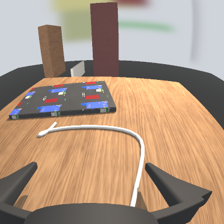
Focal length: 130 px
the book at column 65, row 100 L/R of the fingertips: Left.
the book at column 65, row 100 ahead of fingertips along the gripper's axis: 164 mm.
